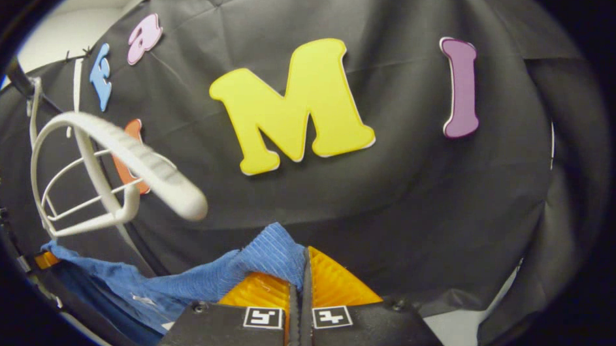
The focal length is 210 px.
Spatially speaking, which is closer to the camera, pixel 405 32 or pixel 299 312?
pixel 299 312

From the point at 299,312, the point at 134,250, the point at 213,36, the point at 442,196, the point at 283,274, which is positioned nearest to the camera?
the point at 299,312

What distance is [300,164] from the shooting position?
505 mm

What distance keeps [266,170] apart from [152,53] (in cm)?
61.0

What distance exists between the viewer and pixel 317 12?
35.7cm

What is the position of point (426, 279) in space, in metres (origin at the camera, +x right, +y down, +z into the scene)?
(0.508, 0.517, 0.674)

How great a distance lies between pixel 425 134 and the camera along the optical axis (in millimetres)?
435

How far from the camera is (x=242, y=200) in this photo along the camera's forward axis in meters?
0.57

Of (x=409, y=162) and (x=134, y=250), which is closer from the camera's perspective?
(x=409, y=162)

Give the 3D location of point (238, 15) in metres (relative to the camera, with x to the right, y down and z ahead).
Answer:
(-0.181, -0.477, 0.381)

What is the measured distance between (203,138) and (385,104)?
47.2 cm

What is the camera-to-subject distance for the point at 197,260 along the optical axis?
2.366 feet

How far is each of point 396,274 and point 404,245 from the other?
188 mm

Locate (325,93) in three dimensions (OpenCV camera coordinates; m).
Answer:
(0.039, -0.195, 0.419)

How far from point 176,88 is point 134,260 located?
937mm

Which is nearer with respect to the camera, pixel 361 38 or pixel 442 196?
pixel 361 38

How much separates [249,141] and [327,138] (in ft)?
0.62

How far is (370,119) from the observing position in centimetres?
43.7

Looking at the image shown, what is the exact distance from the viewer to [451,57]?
326 mm

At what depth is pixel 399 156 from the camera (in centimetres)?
46.5

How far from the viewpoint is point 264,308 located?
66 millimetres

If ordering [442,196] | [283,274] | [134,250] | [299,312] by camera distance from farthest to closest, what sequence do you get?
1. [134,250]
2. [442,196]
3. [283,274]
4. [299,312]

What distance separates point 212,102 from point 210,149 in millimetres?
143
